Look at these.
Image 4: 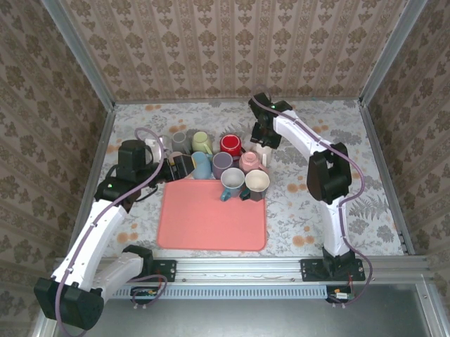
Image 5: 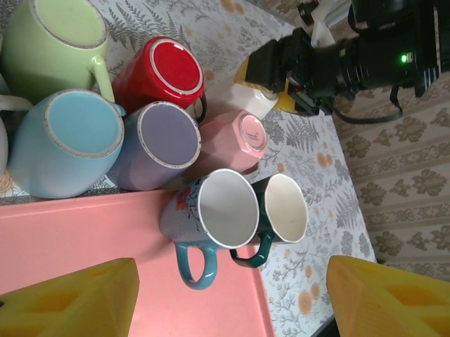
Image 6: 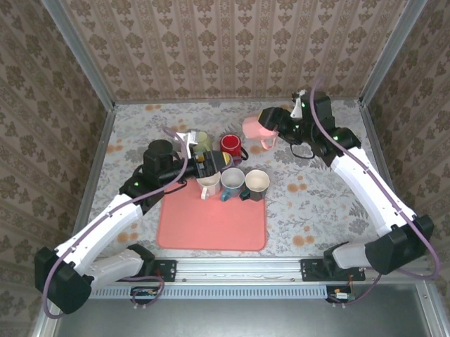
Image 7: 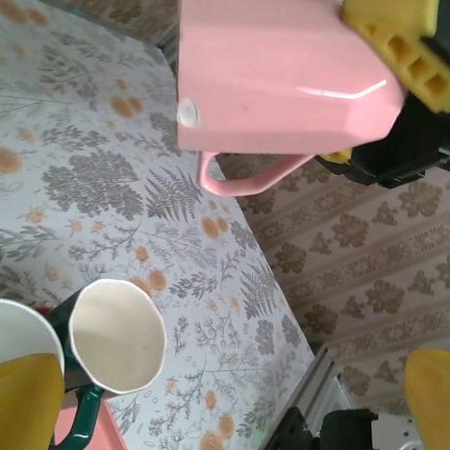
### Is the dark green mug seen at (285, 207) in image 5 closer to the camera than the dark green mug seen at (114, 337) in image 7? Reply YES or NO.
NO

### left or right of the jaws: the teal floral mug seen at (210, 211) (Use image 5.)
Left

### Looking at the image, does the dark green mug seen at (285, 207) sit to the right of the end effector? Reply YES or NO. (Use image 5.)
YES

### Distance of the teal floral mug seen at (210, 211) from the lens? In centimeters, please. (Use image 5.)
32.1 cm

